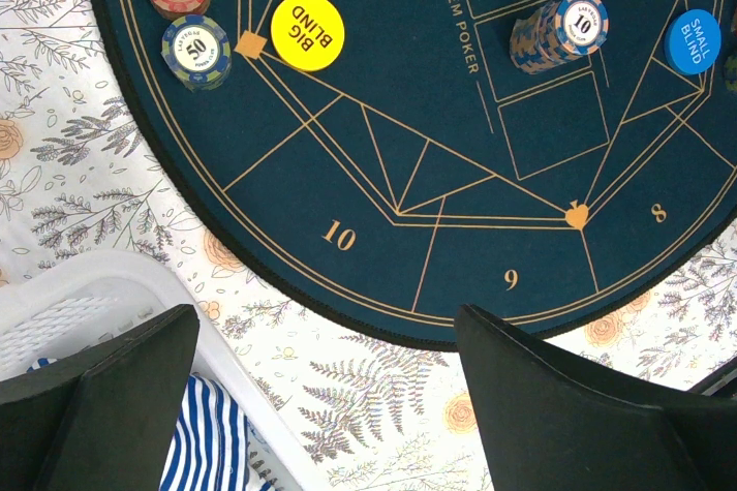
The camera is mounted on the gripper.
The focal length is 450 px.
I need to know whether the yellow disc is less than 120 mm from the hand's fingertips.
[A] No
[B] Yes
A
